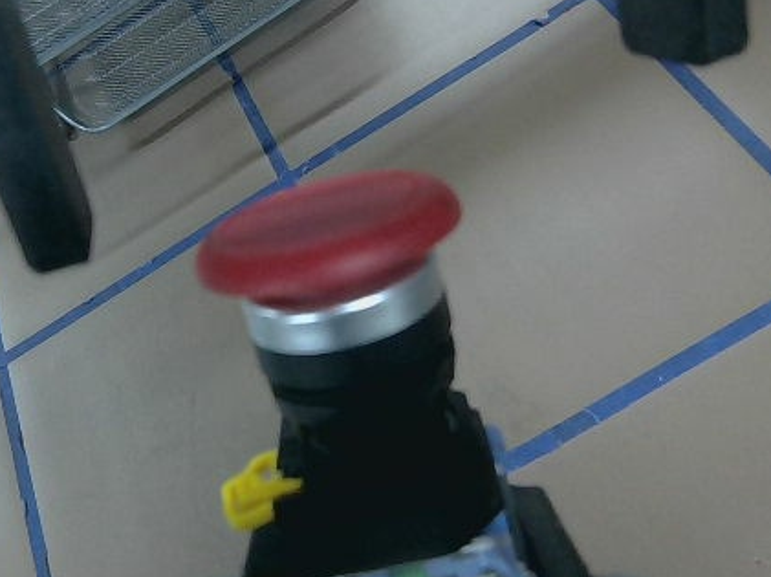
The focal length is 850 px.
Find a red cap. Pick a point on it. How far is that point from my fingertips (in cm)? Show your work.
Where the fingertips would meet: pixel (400, 538), depth ≈ 16.0 cm
Red cap: pixel (319, 244), depth ≈ 11.0 cm
Ahead = object depth − fingertip depth = 11.0 − 16.0 = -5.0 cm
Right of the fingertips ≈ -1.4 cm
Down from the fingertips ≈ -5.6 cm
Total distance = √(ahead² + right² + down²) = √((-5.0)² + (-1.4)² + (-5.6)²) = 7.6 cm
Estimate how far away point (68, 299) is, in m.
0.601
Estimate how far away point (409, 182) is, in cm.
12.2
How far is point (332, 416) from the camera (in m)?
0.118
